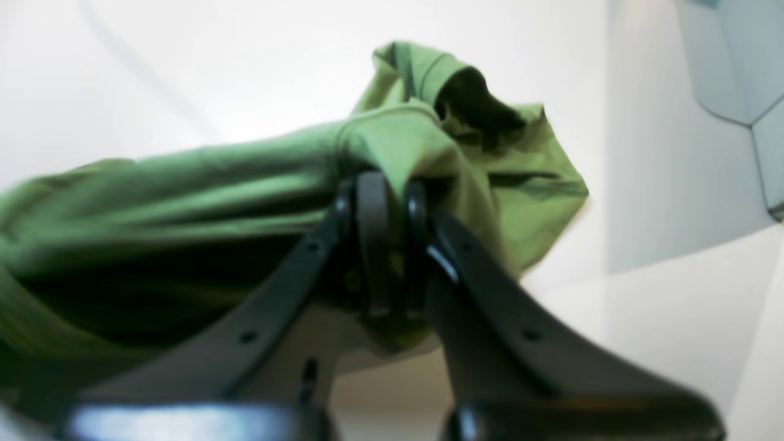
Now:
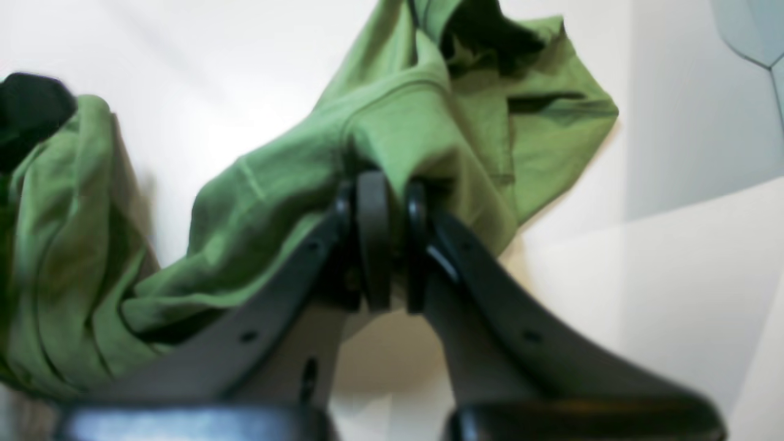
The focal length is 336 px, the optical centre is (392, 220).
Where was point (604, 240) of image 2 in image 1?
[586, 293]
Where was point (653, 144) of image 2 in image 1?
[633, 202]
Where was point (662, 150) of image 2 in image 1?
[641, 208]
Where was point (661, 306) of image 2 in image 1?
[641, 358]
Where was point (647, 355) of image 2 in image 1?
hidden
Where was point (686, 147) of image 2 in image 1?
[664, 205]
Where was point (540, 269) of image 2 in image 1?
hidden
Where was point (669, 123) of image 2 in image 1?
[648, 182]
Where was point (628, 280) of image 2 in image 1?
[609, 332]
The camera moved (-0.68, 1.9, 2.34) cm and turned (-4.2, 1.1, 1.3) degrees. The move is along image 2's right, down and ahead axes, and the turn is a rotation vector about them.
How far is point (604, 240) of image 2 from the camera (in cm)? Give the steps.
Same point in image 1: (586, 293)
Lens distortion: small
Corrected for the turn = (586, 293) rotated by (4.2, -1.1, -1.3) degrees = (576, 263)
Disparity in x = 576 - 604 = -28 px
Pixels from centre = 576 - 392 = 184 px
Depth = (focal length × move right - pixels from centre × move ahead) / disparity = (336 × (-0.68) - 184 × 2.34) / (-28) = (-228.48 - 430.56) / (-28) = -659.04 / (-28) = 23.5 cm
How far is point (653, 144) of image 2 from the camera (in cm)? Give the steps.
Same point in image 1: (633, 202)
Lens distortion: small
Corrected for the turn = (633, 202) rotated by (4.2, -1.1, -1.3) degrees = (624, 172)
Disparity in x = 624 - 653 = -29 px
Pixels from centre = 624 - 392 = 232 px
Depth = (focal length × move right - pixels from centre × move ahead) / disparity = (336 × (-0.68) - 232 × 2.34) / (-29) = (-228.48 - 542.88) / (-29) = -771.36 / (-29) = 26.6 cm
